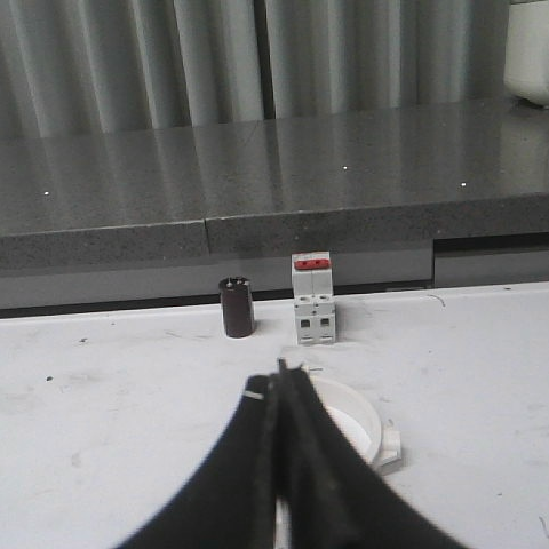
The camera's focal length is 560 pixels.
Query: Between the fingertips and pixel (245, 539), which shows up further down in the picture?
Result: pixel (245, 539)
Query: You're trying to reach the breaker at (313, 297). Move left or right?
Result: right
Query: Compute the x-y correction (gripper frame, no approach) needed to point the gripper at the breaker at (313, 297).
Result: 33 millimetres right, 135 millimetres down
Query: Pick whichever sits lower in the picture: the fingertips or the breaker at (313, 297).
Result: the fingertips
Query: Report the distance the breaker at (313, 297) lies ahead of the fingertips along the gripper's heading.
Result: about 359 millimetres
